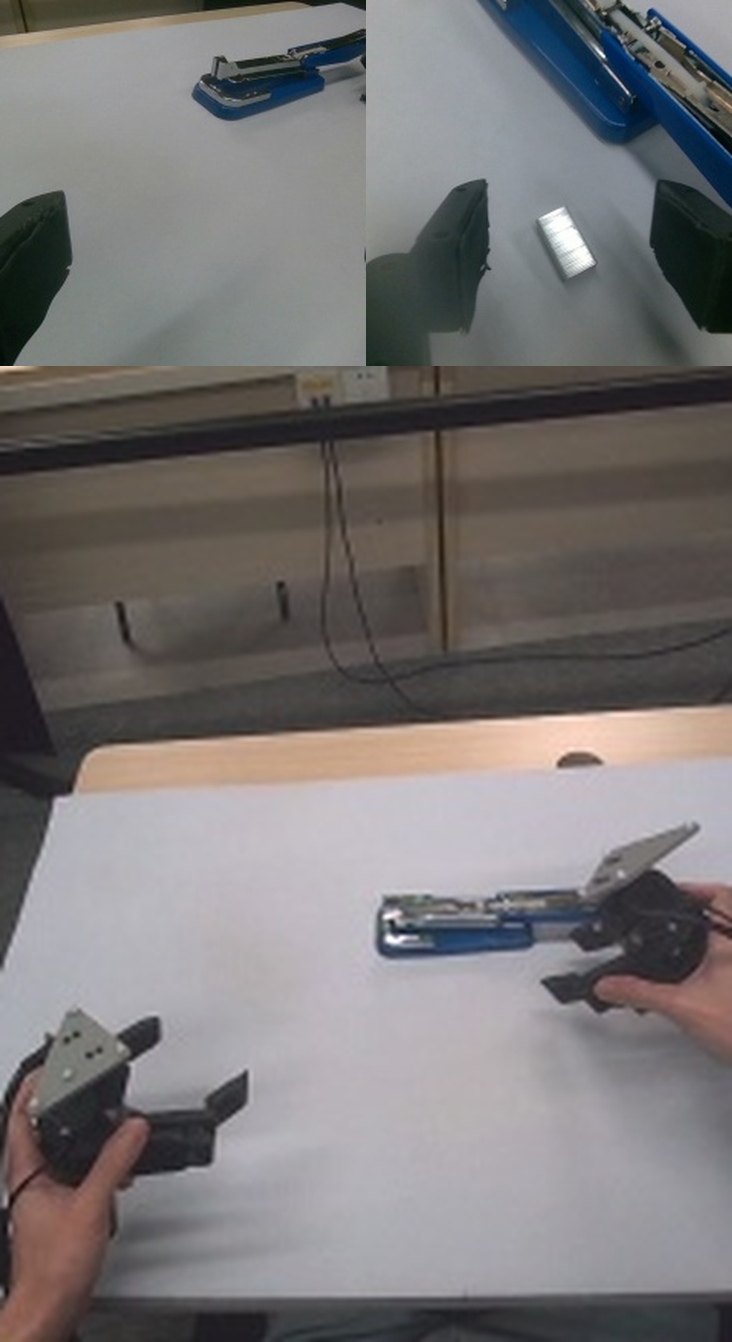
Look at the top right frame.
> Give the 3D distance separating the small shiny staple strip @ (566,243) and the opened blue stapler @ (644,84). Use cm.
I get 6.3 centimeters.
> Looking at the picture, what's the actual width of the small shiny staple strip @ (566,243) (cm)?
Around 1.3 centimeters, I'd say.
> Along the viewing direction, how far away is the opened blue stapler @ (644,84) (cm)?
It's roughly 11.8 centimeters from the lens.
